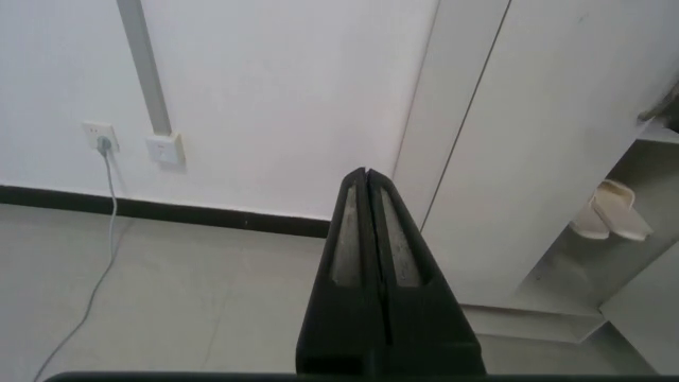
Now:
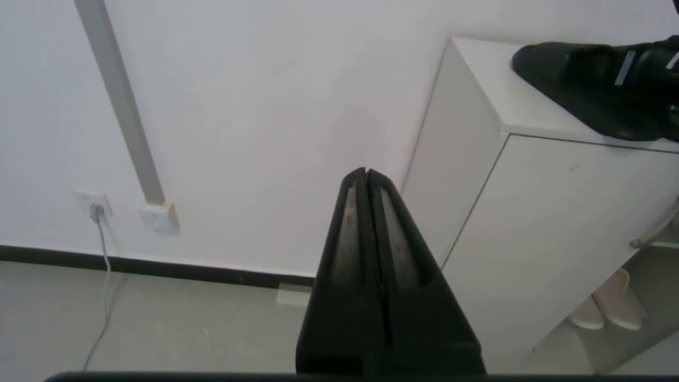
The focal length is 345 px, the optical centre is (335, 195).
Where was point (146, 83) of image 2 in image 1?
out of view
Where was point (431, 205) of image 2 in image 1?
[438, 100]
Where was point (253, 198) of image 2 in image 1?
[259, 127]
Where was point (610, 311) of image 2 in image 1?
[614, 222]
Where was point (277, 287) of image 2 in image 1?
[282, 231]
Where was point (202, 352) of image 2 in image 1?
[208, 289]
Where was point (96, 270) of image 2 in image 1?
[100, 214]
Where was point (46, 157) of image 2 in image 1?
[54, 82]
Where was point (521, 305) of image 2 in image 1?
[529, 197]
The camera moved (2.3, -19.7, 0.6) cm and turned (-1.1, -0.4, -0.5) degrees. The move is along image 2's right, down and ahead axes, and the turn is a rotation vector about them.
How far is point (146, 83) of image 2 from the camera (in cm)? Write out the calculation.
Match in image 1: out of view, so can't triangulate
Depth ≈ 67.2 cm
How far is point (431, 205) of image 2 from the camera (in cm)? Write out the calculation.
Match in image 1: (438, 100)
Lens distortion: small
Without the rotation = (438, 100) rotated by (1.1, 0.4, 0.5) degrees = (442, 94)
Shift in y = 94 − 205 = -111 px
Pixels from centre = 94 − 195 = -101 px
Depth = (focal length × move down − pixels from centre × move ahead) / shift = (345 × (-19.7) − (-101) × 0.6) / (-111) = (-6796.5 − (-60.6)) / (-111) = -6735.9 / (-111) = 60.7 cm
